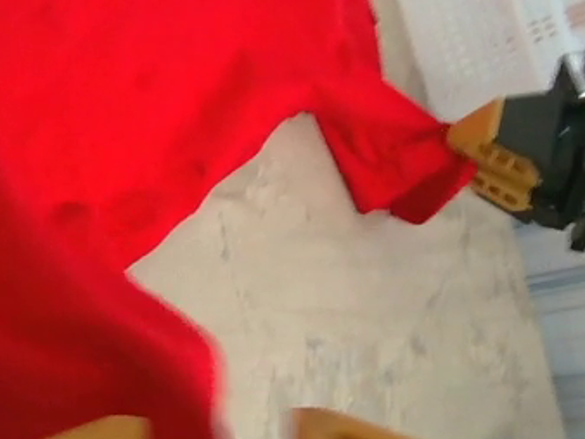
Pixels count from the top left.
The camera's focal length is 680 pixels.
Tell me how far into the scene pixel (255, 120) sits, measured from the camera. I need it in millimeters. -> Depth: 373 millimeters.
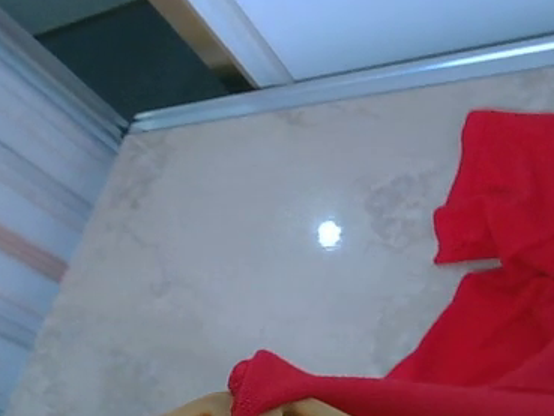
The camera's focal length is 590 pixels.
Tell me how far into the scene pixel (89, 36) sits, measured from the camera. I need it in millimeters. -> Depth: 3210 millimeters.
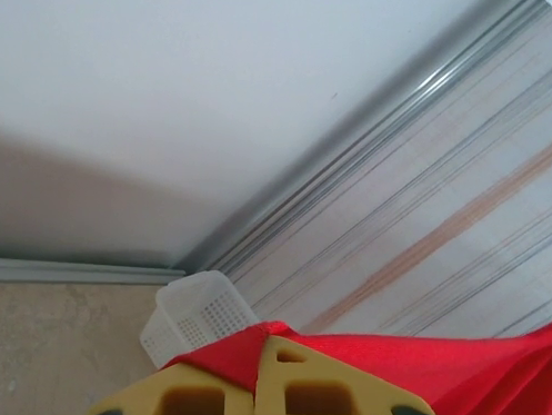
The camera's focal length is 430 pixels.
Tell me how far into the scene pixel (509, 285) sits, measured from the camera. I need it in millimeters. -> Depth: 801 millimeters.
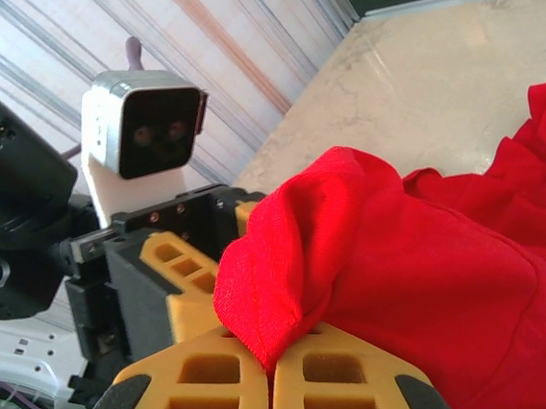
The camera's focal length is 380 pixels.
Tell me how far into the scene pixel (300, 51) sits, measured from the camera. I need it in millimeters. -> Depth: 835 millimeters.
